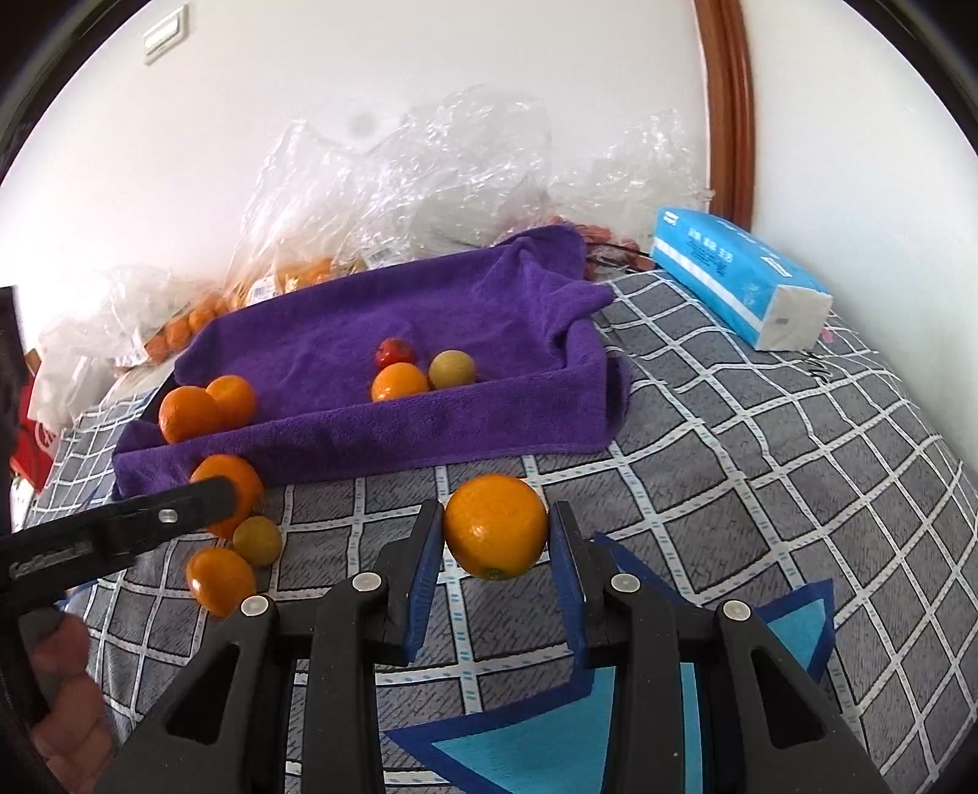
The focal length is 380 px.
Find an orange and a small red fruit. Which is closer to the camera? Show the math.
Orange: at (494, 522), depth ≈ 10.5 cm
Small red fruit: at (392, 351), depth ≈ 22.5 cm
Comparison: 10.5 < 22.5
Answer: orange
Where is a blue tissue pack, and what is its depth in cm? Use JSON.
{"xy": [769, 302], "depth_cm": 18.9}
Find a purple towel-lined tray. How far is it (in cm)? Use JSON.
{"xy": [514, 304], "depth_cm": 28.9}
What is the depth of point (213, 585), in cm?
11.1
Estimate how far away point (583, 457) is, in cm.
17.4
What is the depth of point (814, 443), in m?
0.152
